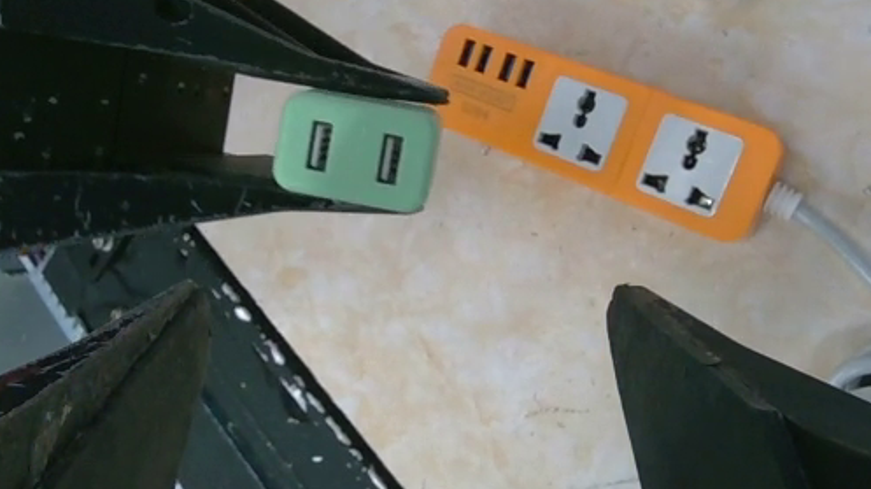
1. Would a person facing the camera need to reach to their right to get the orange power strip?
no
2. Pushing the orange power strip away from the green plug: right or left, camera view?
right
